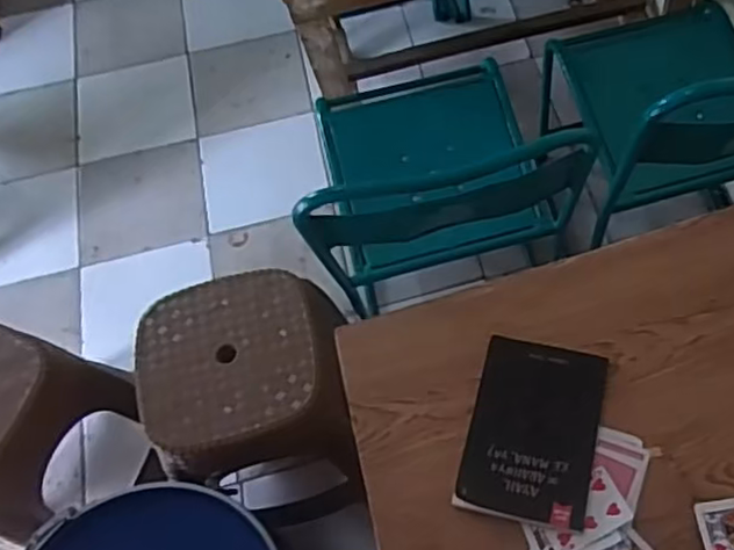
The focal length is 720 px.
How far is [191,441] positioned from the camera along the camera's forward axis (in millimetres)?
1096

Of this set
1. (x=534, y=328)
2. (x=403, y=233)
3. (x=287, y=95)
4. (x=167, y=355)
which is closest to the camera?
(x=534, y=328)

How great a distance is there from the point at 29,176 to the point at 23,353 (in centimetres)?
93.2

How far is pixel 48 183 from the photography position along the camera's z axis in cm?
196.2

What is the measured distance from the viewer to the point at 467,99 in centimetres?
126.3

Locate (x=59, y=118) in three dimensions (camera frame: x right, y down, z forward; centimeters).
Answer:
(-76.9, -40.2, 205.1)

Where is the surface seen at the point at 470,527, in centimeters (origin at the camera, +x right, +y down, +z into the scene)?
(10.6, 25.4, 71.5)

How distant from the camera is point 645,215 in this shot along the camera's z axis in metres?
1.486

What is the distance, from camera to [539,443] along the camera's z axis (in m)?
0.736

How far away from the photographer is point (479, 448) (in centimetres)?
74.5

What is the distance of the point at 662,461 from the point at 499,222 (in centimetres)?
52.0

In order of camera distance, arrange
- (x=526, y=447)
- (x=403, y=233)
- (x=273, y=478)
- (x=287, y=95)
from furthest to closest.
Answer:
(x=287, y=95)
(x=273, y=478)
(x=403, y=233)
(x=526, y=447)

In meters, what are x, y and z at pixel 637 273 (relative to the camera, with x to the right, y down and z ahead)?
(0.316, -0.001, 0.801)

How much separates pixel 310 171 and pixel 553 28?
27.87 inches

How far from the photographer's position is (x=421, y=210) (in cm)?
97.8

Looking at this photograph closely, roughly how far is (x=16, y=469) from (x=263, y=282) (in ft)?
1.439

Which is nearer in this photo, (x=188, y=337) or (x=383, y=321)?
(x=383, y=321)

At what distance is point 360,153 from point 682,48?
62.6 cm

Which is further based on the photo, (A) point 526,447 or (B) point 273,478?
(B) point 273,478

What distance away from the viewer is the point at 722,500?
680 millimetres

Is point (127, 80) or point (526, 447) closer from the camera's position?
point (526, 447)

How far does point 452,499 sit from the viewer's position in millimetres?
723

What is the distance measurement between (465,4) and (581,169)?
1.051 m
